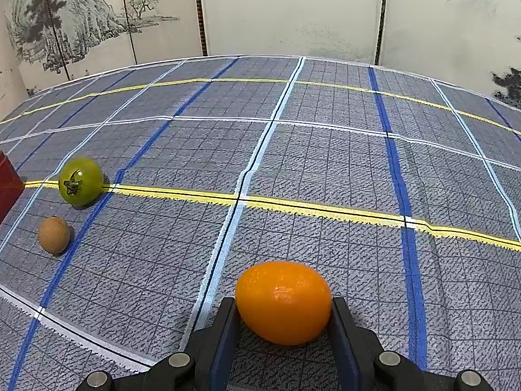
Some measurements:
> I'm trying to tell which is farther from the camera, the small orange kumquat near <284, 303> or the green tomato near <81, 180>.
1: the green tomato 2: the small orange kumquat
1
> I need the actual distance from the small brown fruit near <53, 234> to the small orange kumquat near <284, 303>, not the on-screen one.
1: 15 cm 2: 31 cm
1
> Would a 7 cm slot accommodate the small orange kumquat near <284, 303> widthwise?
1: Yes 2: No
1
> Where along the depth axis is the small brown fruit near <53, 234>, counting from the camera?
1: 9 cm 2: 14 cm
2
